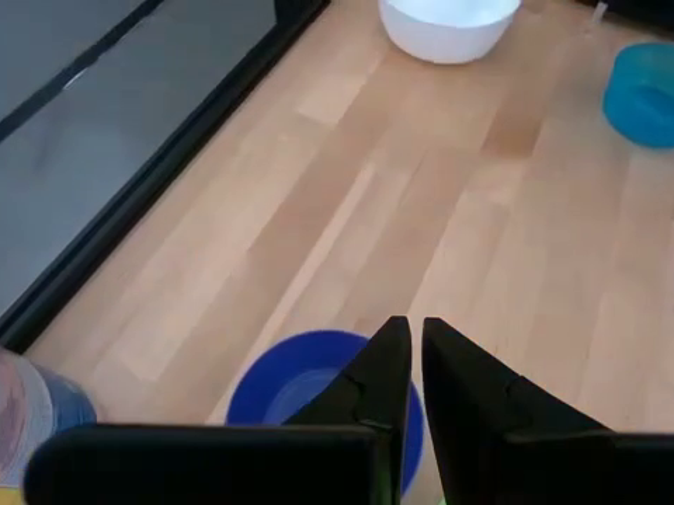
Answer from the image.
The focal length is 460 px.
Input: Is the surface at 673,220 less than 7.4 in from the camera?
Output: no
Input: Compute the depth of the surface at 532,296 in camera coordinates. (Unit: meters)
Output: About 0.362 m from the camera.
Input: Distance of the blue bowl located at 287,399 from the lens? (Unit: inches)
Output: Depth: 12.7 in.
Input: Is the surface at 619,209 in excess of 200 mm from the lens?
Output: yes
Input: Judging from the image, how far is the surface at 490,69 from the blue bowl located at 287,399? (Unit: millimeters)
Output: Estimated: 416 mm.
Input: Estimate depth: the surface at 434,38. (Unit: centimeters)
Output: Maybe 47.1 cm.
